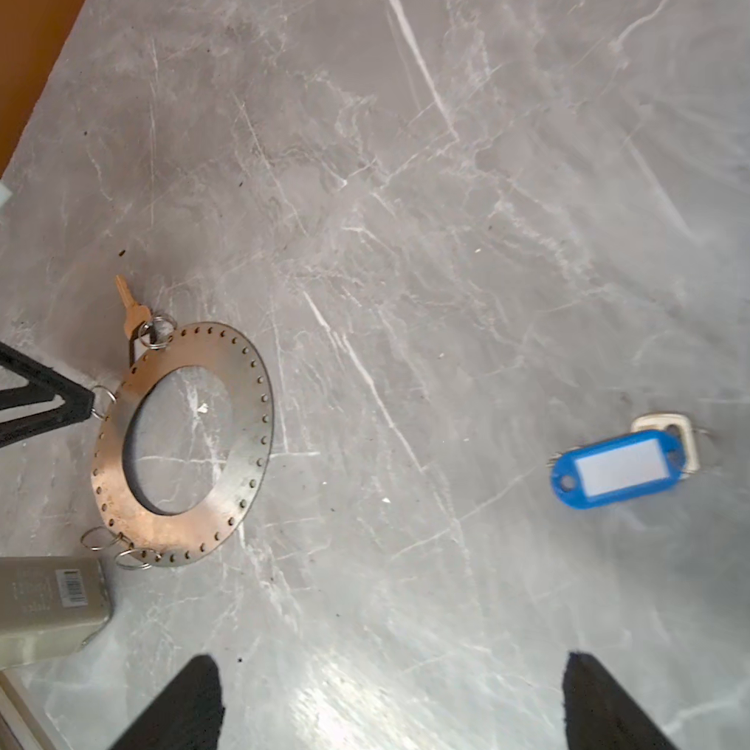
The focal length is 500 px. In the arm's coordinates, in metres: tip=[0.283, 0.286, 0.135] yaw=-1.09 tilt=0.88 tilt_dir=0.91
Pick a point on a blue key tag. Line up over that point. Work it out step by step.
Blue key tag: pixel (618, 469)
Going straight down, the gripper lands at: (522, 617)
Offset right in the image ≈ 0.042 m
Offset up in the image ≈ 0.052 m
Image right, in the arm's axes = (cos(yaw), sin(yaw)) = (cos(-1.09), sin(-1.09)) = (0.462, -0.887)
Image up, in the arm's axes = (-sin(yaw), cos(yaw)) = (0.887, 0.462)
Move = offset right · image right + offset up · image up = 0.042 · (0.462, -0.887) + 0.052 · (0.887, 0.462) = (0.066, -0.013) m
New position = tip + move = (0.283, 0.286) + (0.066, -0.013) = (0.349, 0.273) m
Length of the move = √(0.066² + (-0.013)²) = 0.067 m
Lined up before moving (within 0.02 m)? 0.067 ≥ 0.02, so no
